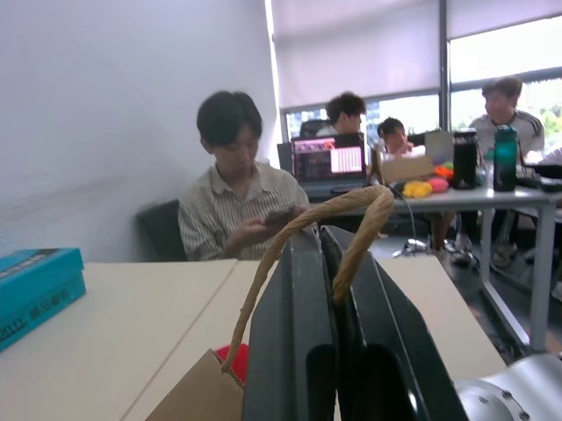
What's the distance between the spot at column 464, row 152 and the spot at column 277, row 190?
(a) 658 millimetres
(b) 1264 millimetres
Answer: (a)
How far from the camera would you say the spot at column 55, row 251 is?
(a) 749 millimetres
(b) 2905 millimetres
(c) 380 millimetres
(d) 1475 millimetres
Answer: (a)
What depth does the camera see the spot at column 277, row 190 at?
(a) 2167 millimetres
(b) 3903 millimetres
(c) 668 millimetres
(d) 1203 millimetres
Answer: (d)
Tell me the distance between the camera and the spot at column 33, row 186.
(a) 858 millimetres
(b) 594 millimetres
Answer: (a)
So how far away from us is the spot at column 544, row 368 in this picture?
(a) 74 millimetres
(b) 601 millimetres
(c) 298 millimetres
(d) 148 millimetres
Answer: (c)
